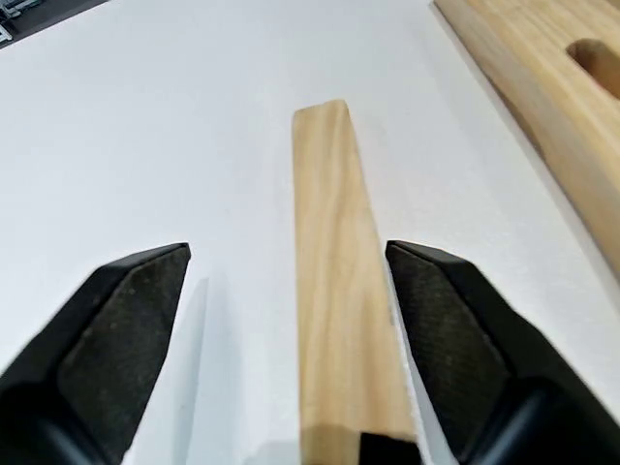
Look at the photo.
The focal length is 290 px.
depth from camera for the spot at x=252, y=209
Measure in cm. Number only.
=> 13.3
Work out how far the crossbar @ x=338, y=310 is from the camera's viewpoint. Measure in cm. Number only.
=> 8.3
Can you measure the spot at x=252, y=209 to the crossbar @ x=338, y=310, in cm? Number only.
=> 7.0
If I'm looking through this camera, how far away is the spot at x=339, y=137, in cm? Number only.
=> 12.3
